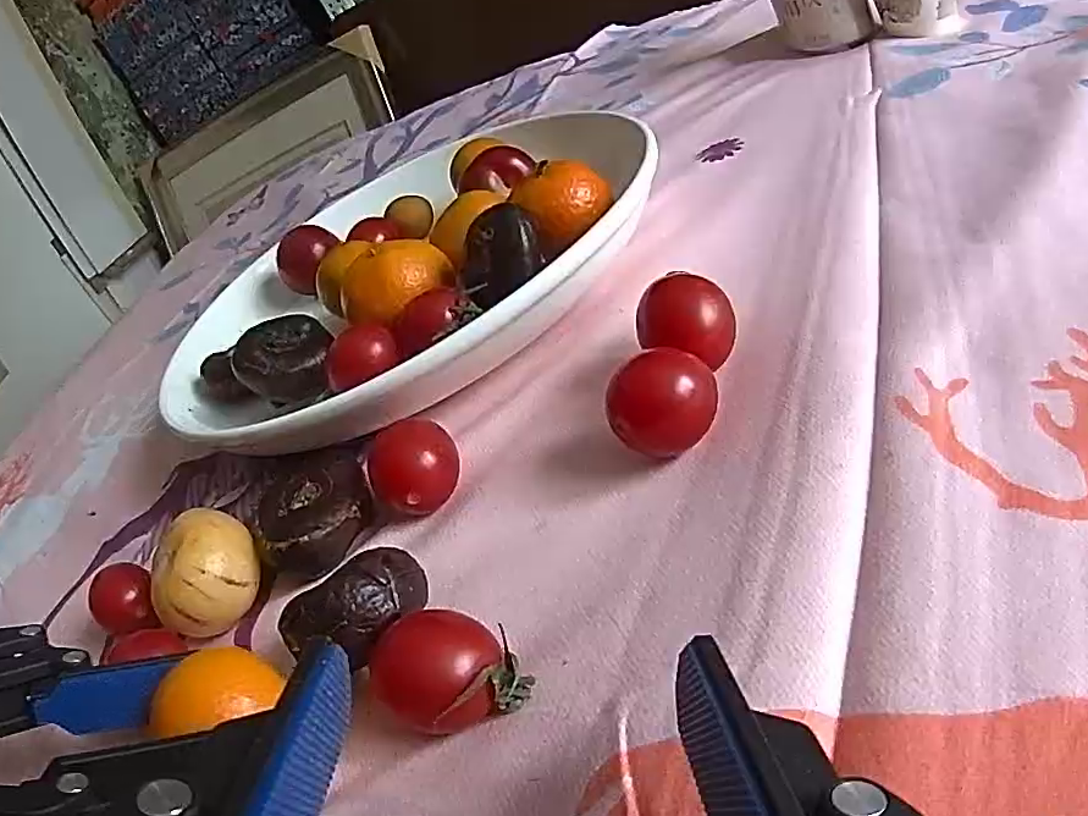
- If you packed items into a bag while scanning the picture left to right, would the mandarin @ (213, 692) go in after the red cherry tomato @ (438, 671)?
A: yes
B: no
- B
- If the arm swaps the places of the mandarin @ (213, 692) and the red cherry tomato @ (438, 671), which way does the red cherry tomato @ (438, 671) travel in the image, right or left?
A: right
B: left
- B
